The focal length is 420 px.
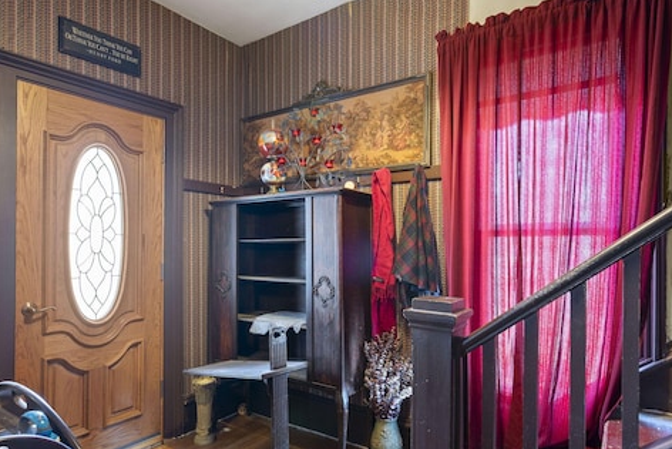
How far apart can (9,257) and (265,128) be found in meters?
2.01

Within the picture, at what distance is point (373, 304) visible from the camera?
8.99 ft

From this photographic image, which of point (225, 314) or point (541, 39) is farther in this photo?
point (225, 314)

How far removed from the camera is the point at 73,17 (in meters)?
2.52

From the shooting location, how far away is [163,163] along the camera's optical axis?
295 centimetres

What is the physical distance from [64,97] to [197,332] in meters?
1.80

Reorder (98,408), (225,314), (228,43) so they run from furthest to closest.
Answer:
(228,43)
(225,314)
(98,408)

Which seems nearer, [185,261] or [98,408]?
[98,408]

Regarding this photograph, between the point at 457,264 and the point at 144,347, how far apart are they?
2119 mm

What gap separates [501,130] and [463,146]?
0.68 feet

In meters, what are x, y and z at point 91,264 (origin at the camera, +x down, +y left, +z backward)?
(0.25, 1.52, -2.54)

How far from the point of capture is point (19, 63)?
2.25m

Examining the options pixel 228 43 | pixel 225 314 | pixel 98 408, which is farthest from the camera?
pixel 228 43

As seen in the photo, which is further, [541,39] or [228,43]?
[228,43]

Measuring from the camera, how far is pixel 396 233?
2.78m

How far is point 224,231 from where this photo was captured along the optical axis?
3067mm

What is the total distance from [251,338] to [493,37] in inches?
101

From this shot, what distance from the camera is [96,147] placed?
2.59 metres

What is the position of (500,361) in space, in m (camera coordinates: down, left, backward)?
(0.75, -0.89, -2.31)

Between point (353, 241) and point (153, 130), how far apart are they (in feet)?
5.23

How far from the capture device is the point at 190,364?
307cm

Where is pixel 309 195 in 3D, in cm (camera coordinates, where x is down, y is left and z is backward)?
(-17, 17, -265)

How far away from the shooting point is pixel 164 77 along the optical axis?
302 centimetres
